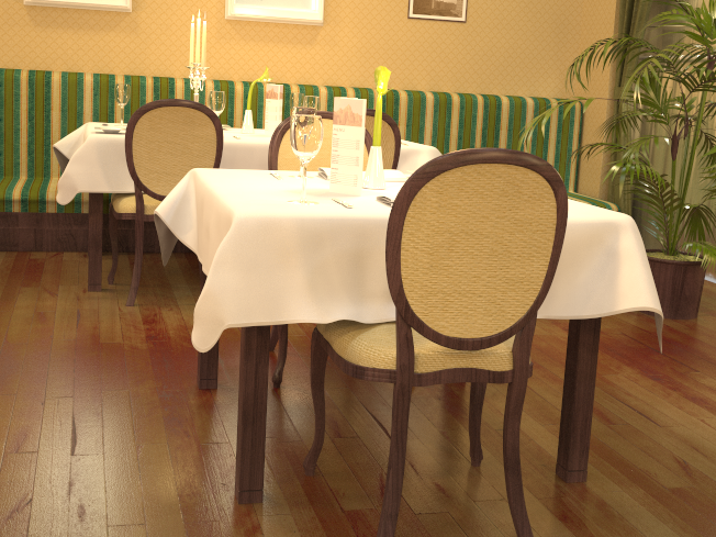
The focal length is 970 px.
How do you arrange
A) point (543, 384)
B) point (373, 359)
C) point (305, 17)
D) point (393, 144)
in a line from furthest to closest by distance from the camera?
point (305, 17)
point (393, 144)
point (543, 384)
point (373, 359)

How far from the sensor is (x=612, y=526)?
2503mm

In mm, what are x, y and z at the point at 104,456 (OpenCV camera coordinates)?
(-709, 525, 2761)

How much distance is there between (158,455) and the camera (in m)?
2.79

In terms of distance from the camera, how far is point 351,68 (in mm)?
6694

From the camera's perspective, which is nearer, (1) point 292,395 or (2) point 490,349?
(2) point 490,349

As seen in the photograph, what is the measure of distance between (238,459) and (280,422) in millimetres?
602

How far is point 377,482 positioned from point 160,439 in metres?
0.67

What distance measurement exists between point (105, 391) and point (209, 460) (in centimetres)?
69

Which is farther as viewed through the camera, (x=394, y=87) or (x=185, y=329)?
(x=394, y=87)

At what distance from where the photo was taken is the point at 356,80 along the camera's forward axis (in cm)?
672

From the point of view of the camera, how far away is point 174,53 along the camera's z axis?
6.36 meters

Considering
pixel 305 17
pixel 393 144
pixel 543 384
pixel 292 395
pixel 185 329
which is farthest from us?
pixel 305 17

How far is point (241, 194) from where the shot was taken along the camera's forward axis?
2.64 meters

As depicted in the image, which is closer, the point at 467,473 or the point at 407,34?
the point at 467,473

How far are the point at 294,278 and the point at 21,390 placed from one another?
137 centimetres

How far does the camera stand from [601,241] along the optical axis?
2585mm

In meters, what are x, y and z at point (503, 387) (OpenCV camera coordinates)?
(0.53, 0.43, 3.59)

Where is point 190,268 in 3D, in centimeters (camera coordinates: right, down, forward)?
(-92, 0, 537)

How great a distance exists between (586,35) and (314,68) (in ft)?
6.64

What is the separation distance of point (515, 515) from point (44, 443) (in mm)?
1359

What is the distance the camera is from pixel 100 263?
4691 mm

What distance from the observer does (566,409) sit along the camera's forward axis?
275cm
